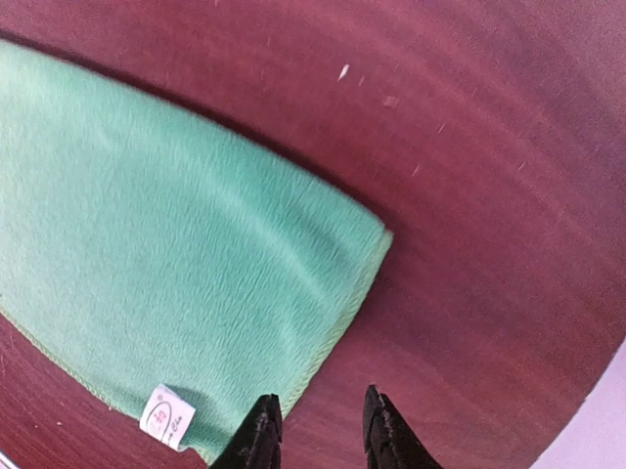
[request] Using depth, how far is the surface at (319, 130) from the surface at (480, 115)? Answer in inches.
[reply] 3.1 in
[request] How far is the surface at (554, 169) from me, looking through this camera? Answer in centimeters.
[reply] 14.6 cm
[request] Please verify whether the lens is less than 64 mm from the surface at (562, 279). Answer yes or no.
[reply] no
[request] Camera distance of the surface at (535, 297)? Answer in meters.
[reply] 0.152 m
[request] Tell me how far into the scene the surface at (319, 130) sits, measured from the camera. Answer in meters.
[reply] 0.141 m
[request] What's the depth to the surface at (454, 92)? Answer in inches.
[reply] 5.5 in
